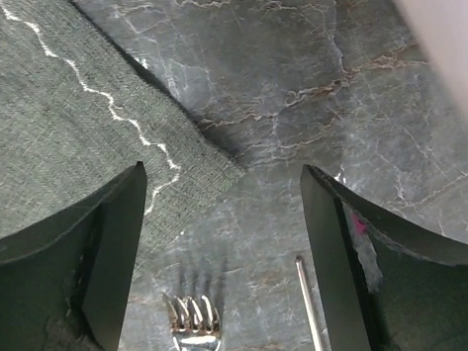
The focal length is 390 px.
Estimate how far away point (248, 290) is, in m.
0.192
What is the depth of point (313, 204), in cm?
13.1
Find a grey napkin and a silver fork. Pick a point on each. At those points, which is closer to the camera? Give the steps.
Grey napkin: at (33, 112), depth: about 17.7 cm
Silver fork: at (195, 322), depth: about 20.0 cm
Compare the depths: 17.7 < 20.0
Closer: grey napkin
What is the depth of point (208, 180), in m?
0.177
